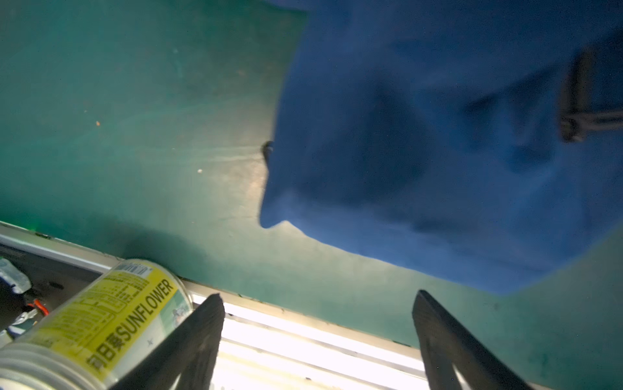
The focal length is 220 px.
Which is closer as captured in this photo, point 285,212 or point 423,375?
point 285,212

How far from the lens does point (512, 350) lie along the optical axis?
17.4 cm

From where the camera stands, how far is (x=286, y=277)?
177 millimetres

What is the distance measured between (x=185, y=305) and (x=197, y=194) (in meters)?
0.097

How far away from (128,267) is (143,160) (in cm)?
8.5

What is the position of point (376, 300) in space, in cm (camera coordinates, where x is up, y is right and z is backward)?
(-8.9, 5.2, -17.4)

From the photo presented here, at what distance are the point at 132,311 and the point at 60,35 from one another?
180mm

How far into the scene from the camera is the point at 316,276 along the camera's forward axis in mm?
174

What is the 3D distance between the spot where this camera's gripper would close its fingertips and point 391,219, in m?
0.075

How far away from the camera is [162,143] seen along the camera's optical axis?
0.510 feet

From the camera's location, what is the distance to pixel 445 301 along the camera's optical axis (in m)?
0.167

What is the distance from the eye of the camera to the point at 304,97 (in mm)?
135

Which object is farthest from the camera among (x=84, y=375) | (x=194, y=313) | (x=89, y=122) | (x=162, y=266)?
(x=162, y=266)

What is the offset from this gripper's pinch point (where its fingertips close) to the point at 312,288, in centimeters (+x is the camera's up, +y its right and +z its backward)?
(-3.1, 0.2, -8.4)

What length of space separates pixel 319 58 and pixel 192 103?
0.287 feet

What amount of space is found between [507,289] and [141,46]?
0.956ft

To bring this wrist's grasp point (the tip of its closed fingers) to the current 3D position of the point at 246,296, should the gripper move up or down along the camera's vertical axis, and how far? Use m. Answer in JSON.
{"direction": "down", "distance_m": 0.043}

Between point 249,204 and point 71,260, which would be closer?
point 249,204

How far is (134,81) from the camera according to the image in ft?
0.476

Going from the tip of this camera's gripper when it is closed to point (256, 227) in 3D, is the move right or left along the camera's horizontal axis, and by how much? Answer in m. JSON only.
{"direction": "left", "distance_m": 0.041}

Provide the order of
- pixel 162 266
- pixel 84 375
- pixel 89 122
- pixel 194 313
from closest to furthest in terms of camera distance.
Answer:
pixel 194 313
pixel 84 375
pixel 89 122
pixel 162 266

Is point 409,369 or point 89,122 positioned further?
point 409,369

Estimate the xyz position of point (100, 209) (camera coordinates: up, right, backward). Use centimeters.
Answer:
(-2.2, -17.3, -17.8)

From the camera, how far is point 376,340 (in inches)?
7.32

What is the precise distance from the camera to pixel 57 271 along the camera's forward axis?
196mm

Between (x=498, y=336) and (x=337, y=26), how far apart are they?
0.241 metres

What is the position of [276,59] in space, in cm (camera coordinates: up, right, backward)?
(6.9, -2.1, -13.2)
